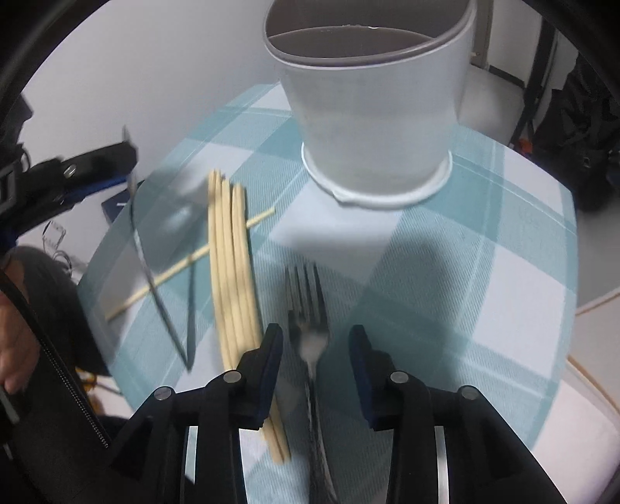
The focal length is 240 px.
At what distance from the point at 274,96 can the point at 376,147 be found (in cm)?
20.9

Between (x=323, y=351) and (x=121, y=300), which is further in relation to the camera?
(x=121, y=300)

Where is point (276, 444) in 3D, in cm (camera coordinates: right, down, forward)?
(-2.1, 9.4, 10.3)

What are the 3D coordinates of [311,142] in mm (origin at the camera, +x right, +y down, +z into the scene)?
(-3, -77, 131)

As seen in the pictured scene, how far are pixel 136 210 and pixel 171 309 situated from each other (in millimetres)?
135

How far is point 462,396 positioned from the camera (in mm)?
60

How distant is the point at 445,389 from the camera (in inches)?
4.07

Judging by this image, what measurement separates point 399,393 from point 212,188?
0.194 m

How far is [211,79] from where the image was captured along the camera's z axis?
690mm

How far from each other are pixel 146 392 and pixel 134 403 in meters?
0.021

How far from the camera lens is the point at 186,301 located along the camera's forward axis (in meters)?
0.145

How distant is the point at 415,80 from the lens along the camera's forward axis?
0.232 ft

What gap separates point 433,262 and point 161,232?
0.687 feet

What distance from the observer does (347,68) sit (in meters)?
0.070

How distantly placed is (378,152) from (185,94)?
0.994 metres

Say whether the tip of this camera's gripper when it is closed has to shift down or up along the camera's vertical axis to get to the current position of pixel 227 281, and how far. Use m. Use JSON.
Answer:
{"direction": "up", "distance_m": 0.029}

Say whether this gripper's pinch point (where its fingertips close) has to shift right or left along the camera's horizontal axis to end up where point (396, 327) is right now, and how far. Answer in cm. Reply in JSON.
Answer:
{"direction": "right", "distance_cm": 4.2}

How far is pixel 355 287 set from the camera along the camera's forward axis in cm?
13.3

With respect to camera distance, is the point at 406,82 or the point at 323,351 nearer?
the point at 406,82

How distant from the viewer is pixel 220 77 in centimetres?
71.6

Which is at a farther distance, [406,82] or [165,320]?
[165,320]

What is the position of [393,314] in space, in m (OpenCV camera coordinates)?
(0.042, 0.024, 0.124)

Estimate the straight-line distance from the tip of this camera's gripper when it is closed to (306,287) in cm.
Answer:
2.8

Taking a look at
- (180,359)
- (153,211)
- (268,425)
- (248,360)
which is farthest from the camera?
(153,211)

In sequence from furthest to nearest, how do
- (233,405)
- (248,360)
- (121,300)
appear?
1. (121,300)
2. (248,360)
3. (233,405)

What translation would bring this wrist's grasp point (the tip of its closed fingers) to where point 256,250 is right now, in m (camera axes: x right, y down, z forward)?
(-0.040, -0.049, 0.022)

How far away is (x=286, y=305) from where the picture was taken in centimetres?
13.4
